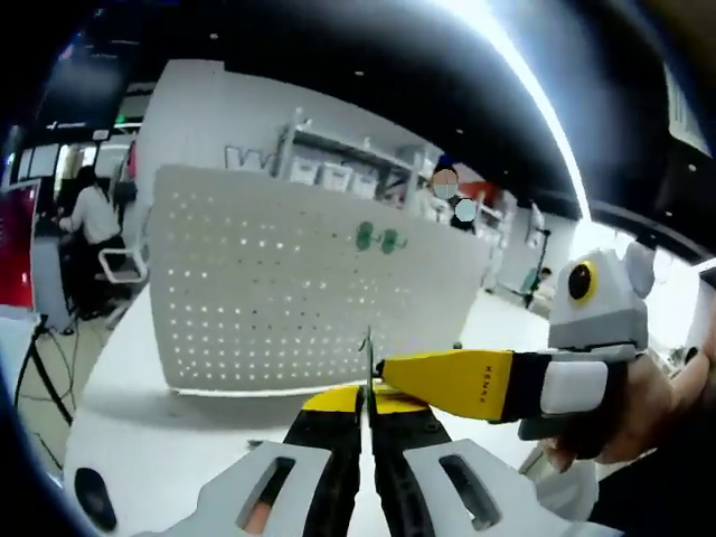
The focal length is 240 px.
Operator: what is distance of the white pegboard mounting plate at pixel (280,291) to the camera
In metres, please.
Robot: 0.333
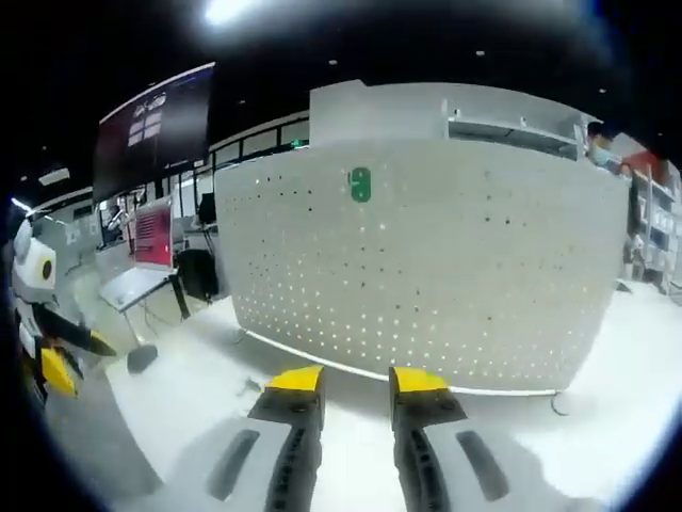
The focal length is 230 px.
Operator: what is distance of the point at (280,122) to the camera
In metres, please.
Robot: 3.450
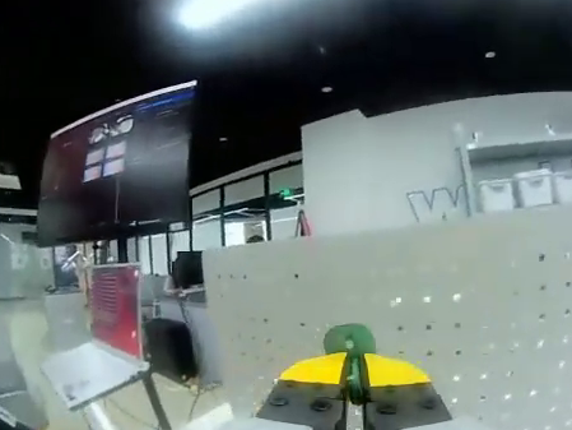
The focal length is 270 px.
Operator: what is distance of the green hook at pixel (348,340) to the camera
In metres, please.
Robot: 0.110
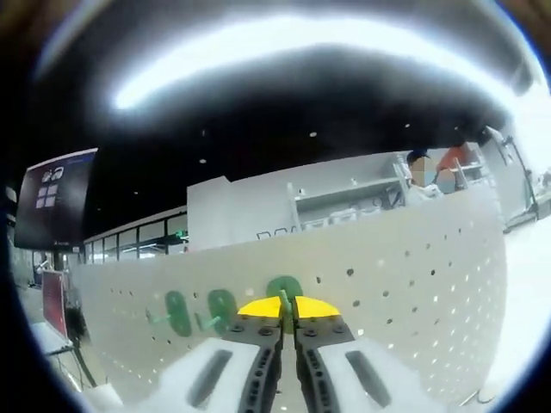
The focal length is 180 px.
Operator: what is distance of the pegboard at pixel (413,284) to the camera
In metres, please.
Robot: 0.114
